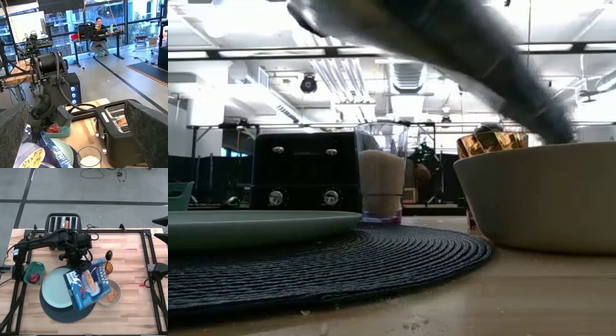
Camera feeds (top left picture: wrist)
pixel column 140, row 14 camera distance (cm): 444.2
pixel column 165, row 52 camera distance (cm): 363.4
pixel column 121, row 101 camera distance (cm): 78.6
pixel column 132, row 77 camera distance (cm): 352.5
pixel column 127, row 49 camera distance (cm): 488.1
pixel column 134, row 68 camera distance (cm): 399.1
